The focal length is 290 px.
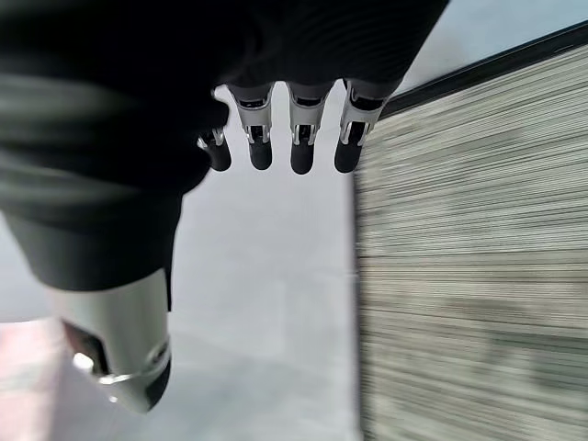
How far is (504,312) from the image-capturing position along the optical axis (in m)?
0.529

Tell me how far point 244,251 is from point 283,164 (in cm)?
18.7

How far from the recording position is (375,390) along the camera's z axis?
26.06 inches

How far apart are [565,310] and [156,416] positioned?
643mm

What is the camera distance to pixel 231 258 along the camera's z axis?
0.453 meters

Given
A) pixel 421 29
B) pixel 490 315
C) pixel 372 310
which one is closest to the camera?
pixel 421 29

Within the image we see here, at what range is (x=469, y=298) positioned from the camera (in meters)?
0.571

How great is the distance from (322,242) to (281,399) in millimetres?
303

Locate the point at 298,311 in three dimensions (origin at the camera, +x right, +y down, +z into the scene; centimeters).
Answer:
(3.4, 14.7, 54.8)

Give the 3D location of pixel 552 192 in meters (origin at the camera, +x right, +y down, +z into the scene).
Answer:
(0.486, -0.075, 0.514)

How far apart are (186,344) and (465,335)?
51.8 cm

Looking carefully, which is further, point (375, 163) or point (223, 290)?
point (375, 163)

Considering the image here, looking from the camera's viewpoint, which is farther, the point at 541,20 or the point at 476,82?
the point at 476,82

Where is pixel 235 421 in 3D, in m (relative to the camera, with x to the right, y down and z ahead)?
(-0.067, 0.282, 0.439)

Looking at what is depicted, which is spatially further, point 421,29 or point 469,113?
point 469,113

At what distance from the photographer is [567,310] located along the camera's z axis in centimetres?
47.3

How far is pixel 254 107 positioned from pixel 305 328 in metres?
0.491

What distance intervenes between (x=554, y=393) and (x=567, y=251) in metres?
0.235

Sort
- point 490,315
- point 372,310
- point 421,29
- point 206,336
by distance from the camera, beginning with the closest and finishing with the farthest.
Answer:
point 421,29 < point 206,336 < point 490,315 < point 372,310

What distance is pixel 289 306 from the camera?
0.533 m

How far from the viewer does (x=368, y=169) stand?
0.781 meters

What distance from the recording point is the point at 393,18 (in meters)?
0.072

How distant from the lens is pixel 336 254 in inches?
25.32
